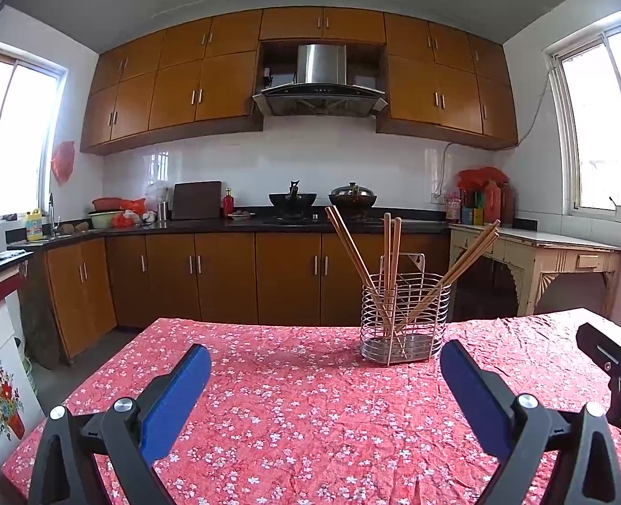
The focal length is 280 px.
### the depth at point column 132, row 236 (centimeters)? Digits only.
156.0

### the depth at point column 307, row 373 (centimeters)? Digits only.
38.9

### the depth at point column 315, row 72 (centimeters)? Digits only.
162.8

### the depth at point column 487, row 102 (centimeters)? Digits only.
156.8

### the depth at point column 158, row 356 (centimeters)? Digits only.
39.7

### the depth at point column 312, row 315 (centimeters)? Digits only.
163.6

